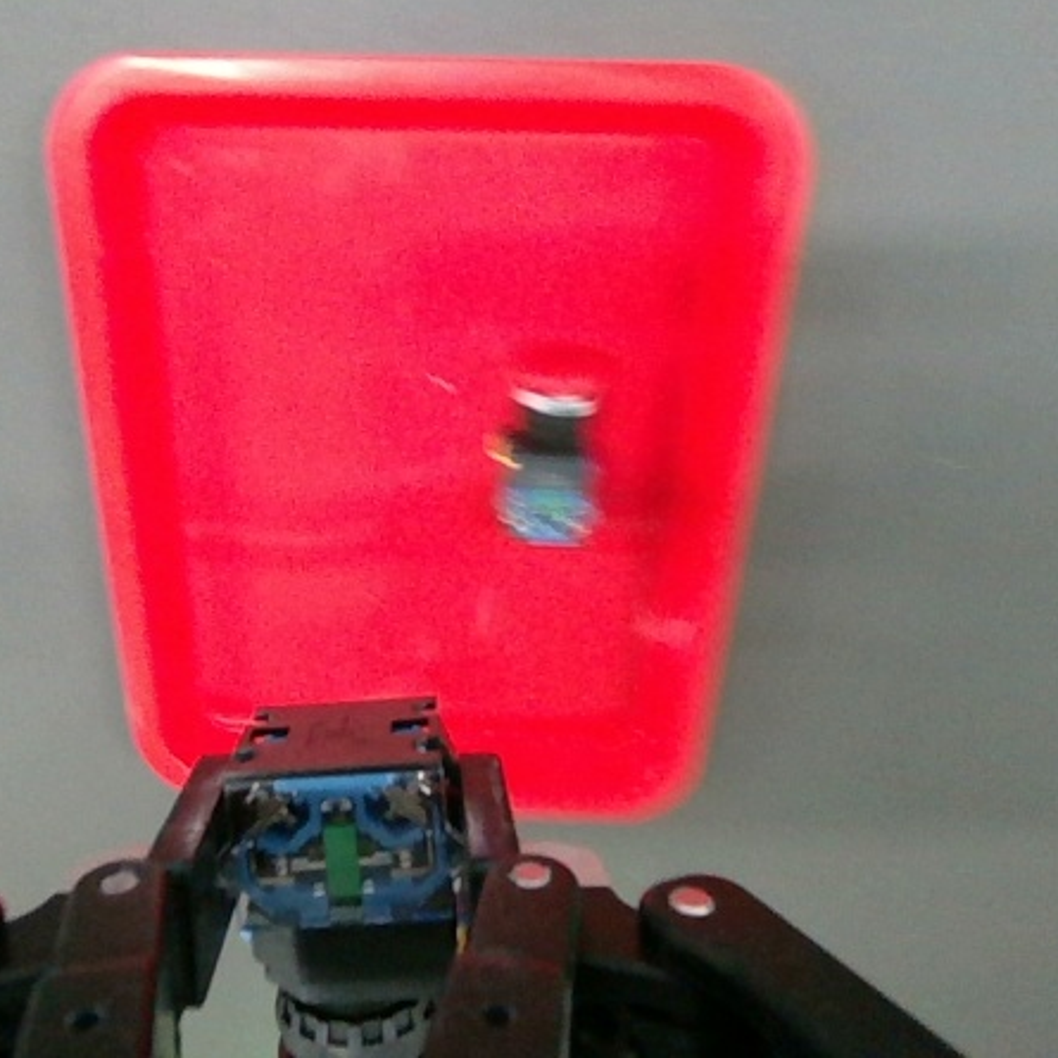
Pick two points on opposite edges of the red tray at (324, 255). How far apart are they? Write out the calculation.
True size ≈ 26.9 cm
Edge pixels: (88, 430), (761, 441)
Apparent size = √((761 - 88)² + (441 - 430)²) = 673 px
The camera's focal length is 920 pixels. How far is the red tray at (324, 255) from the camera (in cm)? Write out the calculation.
Distance from the camera = focal length × true size / apparent size = 920 × 26.9 / 673 = 36.8 cm
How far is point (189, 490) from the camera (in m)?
0.407
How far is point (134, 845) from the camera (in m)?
0.506
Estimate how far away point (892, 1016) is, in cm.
9.0
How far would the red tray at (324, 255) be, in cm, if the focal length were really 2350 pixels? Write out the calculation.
Distance from the camera = focal length × true size / apparent size = 2350 × 26.9 / 673 = 93.9 cm
